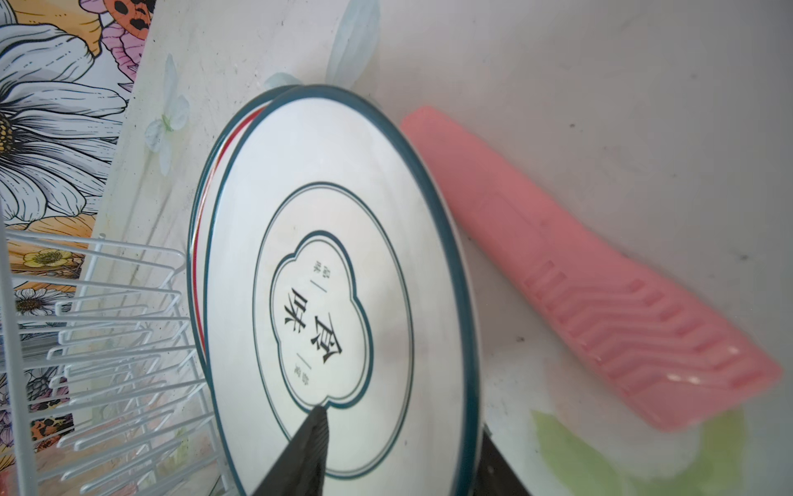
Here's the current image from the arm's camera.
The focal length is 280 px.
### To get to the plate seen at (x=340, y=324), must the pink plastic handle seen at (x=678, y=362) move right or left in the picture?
left

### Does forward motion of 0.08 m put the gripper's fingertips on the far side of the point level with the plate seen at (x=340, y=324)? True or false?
true

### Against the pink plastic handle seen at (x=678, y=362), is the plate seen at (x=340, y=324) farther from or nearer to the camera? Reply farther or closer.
farther

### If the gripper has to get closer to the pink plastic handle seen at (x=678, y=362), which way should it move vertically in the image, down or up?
up

